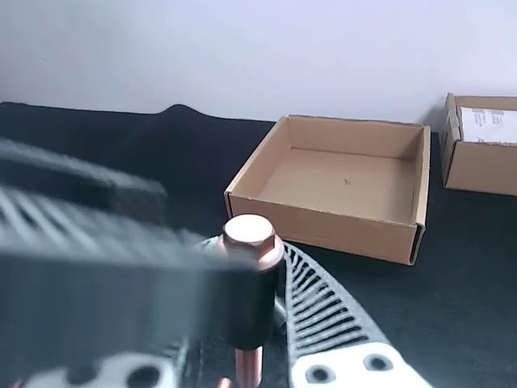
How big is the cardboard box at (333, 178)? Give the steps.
True span ≈ 15.1 cm
Edges: (247, 161), (426, 197)
Span in pixels = √((426 - 247)² + (197 - 161)²) = 183 px
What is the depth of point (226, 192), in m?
0.297
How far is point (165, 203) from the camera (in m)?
0.365
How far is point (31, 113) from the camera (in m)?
0.607
